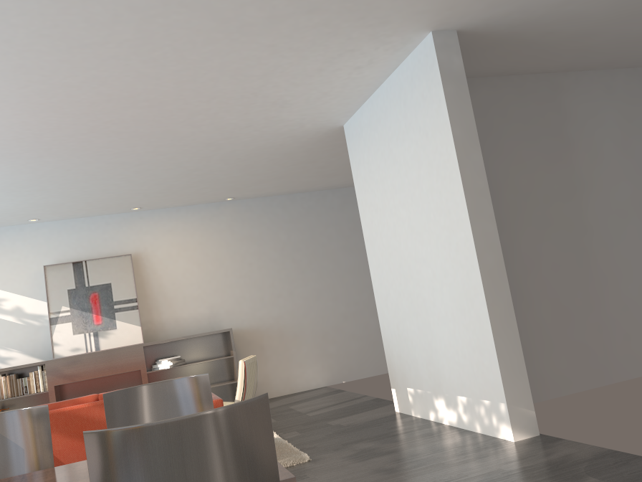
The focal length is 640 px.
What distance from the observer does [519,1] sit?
466 cm

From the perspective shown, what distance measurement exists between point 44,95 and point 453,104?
10.3ft

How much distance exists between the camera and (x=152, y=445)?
1.52 meters

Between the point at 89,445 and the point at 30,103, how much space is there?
13.6 ft

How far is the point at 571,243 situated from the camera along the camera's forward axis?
20.3 feet

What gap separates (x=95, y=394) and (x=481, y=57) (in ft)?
14.1

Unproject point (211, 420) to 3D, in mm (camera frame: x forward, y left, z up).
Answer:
(1558, 269, -439)

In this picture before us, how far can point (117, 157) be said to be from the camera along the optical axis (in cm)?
680

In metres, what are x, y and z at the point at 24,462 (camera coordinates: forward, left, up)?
(2.79, 1.29, -0.97)

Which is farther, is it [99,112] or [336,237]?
[336,237]

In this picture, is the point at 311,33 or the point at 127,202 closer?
the point at 311,33

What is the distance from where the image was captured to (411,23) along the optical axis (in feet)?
15.5

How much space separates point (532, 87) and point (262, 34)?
3162 millimetres

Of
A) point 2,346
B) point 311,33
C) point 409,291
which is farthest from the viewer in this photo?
point 2,346

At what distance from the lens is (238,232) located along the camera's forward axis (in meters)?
10.1

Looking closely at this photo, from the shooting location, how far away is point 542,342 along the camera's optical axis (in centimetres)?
594

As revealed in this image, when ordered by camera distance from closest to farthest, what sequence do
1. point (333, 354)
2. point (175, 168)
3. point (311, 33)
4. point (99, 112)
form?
point (311, 33) → point (99, 112) → point (175, 168) → point (333, 354)

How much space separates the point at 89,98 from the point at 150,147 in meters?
1.55

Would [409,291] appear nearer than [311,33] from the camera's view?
No

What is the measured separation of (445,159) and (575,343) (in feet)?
7.92

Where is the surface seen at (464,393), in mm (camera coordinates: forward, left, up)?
(5189, -1177, -1247)

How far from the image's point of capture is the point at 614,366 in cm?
612

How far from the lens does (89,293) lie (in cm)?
915
